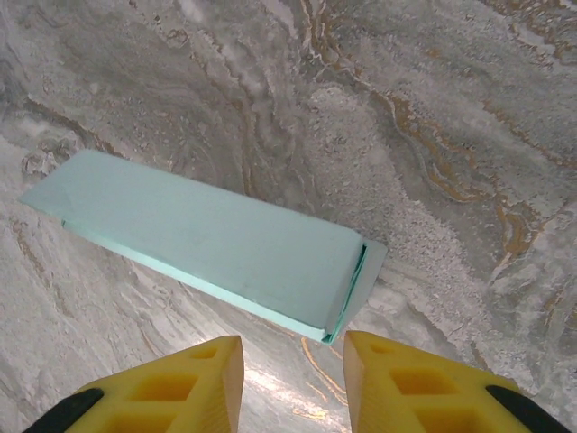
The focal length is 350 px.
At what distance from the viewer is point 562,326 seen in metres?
0.19

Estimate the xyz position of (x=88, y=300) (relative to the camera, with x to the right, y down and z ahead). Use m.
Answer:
(-0.174, 0.073, 0.302)

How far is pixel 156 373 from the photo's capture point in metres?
0.07

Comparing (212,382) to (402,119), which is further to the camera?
(402,119)

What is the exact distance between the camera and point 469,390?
0.06 metres

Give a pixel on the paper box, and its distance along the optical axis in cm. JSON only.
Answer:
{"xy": [207, 240], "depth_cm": 13.5}

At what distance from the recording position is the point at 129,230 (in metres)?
0.14

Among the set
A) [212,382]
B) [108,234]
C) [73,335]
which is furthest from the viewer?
[73,335]

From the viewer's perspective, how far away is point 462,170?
214mm

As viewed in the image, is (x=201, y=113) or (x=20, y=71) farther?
(x=20, y=71)

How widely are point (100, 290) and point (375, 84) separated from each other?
0.899 ft

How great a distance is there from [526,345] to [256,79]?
9.72 inches

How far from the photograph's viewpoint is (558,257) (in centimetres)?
19.5

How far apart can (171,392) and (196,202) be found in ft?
0.29

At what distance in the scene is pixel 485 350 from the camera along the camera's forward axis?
203 mm

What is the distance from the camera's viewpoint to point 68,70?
1.087ft

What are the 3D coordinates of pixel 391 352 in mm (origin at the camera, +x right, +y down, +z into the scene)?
(23, 30, 78)

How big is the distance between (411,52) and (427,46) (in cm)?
1.0
